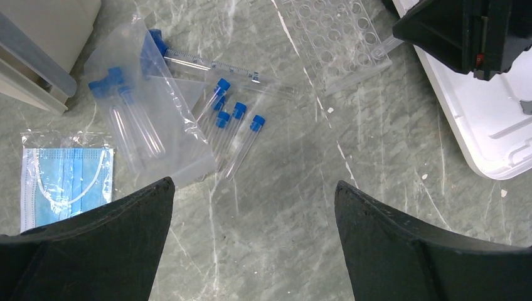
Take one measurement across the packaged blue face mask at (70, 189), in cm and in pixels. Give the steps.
True size: about 9.6 cm
Edge pixels: (21, 188), (112, 190)
Size in the image = sqrt((112 - 21)^2 + (190 - 188)^2) = 91 px
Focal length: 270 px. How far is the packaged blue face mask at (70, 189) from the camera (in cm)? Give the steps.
Distance = focal length * true size / size in the image = 270 * 9.6 / 91 = 28.5 cm
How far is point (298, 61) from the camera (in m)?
0.329
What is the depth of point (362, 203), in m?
0.106
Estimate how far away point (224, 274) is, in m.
0.303
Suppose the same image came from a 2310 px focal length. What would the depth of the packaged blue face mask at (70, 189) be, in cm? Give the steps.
Distance = focal length * true size / size in the image = 2310 * 9.6 / 91 = 243.7 cm
